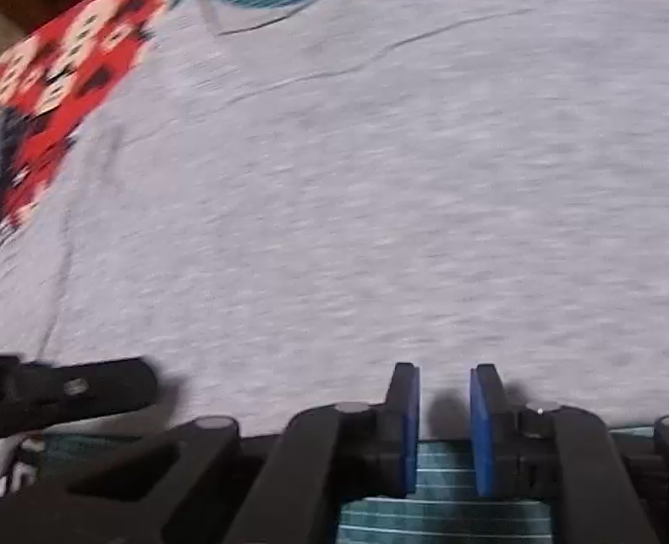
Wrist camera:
Please estimate how far the point at [339, 276] lies from the point at [312, 355]. I need it in m. Roughly is fine.
0.03 m
Can you tell how far the point at [312, 355] is from the camera (m)? Roughly is fine.
0.22 m
Does the point at [276, 229] appear closer to the camera than the point at [77, 63] in this picture? True or false?
true
Quick one: the point at [449, 412] nearer the lens than the point at [314, 312]? True or false?
true
How far is the point at [339, 276] from me, looking through this camera (m)? Roughly is fine.
0.23 m
How far is the point at [314, 312] away from the point at [449, 412] (m)? Roughly is fine.
0.07 m
Along the viewing direction, how far away is the point at [457, 417] (m)? Roughly is fine.
0.18 m
